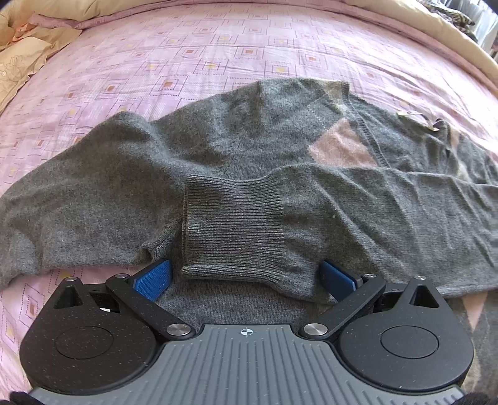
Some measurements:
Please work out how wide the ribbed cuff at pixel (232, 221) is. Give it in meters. approx. 0.063 m
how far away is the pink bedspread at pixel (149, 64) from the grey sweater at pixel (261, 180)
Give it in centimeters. approx. 24.5 cm
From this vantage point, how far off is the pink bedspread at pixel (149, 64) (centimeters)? approx. 25.1 cm
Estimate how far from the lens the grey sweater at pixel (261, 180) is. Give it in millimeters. approx. 160 mm
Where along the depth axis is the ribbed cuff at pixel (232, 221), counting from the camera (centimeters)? approx. 14.7 cm
